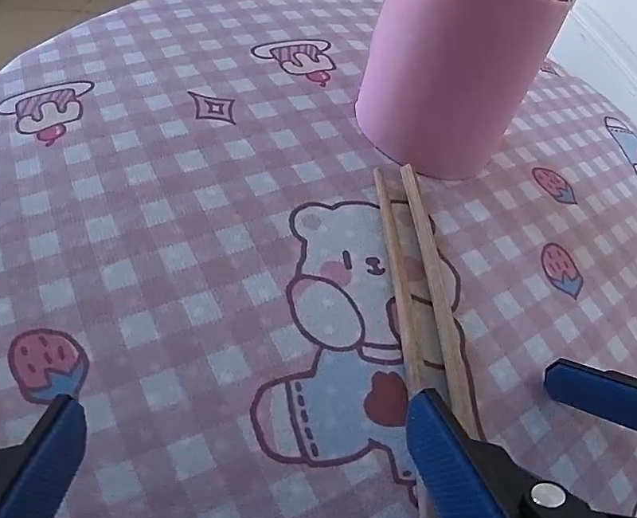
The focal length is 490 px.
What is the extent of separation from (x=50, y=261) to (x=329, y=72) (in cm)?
19.5

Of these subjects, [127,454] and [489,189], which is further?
[489,189]

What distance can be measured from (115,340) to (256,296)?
5.4cm

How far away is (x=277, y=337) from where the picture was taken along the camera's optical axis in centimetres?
17.2

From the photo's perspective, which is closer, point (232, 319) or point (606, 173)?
point (232, 319)

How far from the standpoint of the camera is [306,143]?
0.782 feet

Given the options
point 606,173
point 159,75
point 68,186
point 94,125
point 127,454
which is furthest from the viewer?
point 606,173

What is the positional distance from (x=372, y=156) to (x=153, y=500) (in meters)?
0.185

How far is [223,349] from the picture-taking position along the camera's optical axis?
16.5 cm

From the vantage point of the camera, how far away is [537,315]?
0.679 ft

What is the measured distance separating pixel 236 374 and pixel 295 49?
0.217 meters

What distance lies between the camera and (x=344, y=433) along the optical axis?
15.7 cm

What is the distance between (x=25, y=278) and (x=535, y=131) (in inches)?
12.17

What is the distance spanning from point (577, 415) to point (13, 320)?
0.225m

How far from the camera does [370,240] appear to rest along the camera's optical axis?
210mm

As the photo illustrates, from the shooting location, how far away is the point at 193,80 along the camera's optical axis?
0.828 ft

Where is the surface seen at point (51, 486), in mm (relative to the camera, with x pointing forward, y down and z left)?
(84, 48, 54)

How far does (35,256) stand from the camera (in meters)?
0.167

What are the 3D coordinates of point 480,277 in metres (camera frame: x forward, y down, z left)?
(0.212, 0.008, -0.073)

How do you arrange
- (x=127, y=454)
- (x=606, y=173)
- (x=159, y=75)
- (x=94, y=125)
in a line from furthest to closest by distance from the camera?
(x=606, y=173) → (x=159, y=75) → (x=94, y=125) → (x=127, y=454)

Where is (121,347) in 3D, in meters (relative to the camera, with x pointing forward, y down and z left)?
(0.155, 0.030, 0.066)

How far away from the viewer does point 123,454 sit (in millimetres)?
134

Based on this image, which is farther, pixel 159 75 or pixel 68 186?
pixel 159 75
